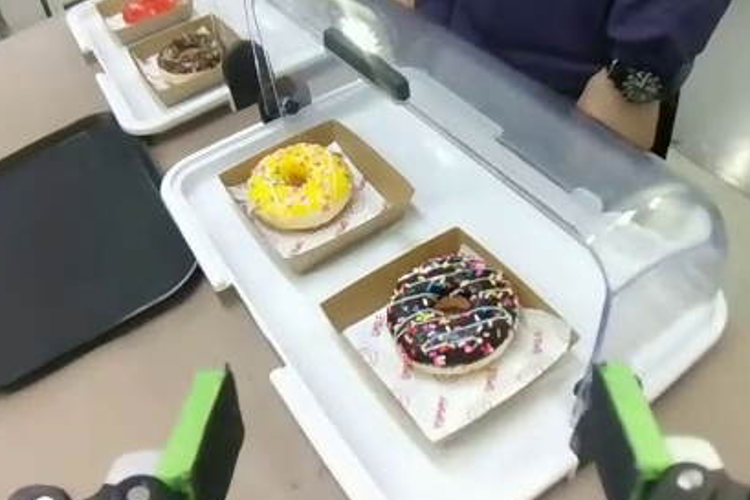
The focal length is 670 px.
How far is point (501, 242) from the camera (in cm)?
52.1
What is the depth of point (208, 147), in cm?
70.1
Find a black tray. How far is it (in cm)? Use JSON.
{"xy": [66, 251], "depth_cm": 61.1}
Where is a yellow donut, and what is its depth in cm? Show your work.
Location: (303, 184)
Edge pixels: (248, 186), (352, 186)
Span in pixels = 352 − 248 = 104 px
Real span ≈ 9.1 cm
Distance from the camera = focal length × real span ÷ span in pixels = 670 × 9.1 ÷ 104 = 58.6 cm
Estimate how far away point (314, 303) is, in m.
0.51
